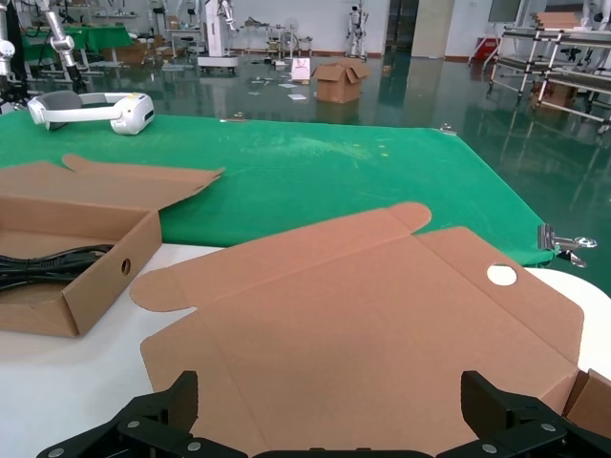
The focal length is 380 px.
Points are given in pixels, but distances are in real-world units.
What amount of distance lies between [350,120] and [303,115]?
42.4cm

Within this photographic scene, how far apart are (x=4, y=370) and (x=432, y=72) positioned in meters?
5.577

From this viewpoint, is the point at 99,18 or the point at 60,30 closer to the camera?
the point at 60,30

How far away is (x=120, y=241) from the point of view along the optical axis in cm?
40.2

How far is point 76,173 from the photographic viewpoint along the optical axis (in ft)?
2.064

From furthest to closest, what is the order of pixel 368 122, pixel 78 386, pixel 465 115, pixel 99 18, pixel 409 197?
pixel 99 18
pixel 465 115
pixel 368 122
pixel 409 197
pixel 78 386

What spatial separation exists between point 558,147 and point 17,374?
140.54 inches

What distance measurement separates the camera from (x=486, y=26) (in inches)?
212.44

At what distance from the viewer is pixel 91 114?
766mm

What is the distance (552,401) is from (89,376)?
1.188 ft

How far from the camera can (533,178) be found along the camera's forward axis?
244.8 centimetres

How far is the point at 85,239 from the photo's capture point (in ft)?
1.614

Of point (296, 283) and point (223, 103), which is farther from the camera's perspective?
point (223, 103)

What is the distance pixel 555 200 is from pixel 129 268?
97.75 inches

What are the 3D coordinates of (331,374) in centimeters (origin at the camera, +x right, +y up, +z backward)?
(1.7, -10.2, -26.5)

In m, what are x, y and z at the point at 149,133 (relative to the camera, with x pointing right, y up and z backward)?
(-0.355, 0.219, -0.837)

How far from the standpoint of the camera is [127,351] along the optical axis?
338mm

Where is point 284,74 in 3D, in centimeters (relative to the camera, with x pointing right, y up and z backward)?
(-29.6, 197.8, -473.7)

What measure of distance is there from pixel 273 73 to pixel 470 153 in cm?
442.9

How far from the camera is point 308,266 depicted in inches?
14.25

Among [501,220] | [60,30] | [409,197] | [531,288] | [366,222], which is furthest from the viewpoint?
[60,30]

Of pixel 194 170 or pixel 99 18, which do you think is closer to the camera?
pixel 194 170

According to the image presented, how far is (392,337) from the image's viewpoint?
0.295 m
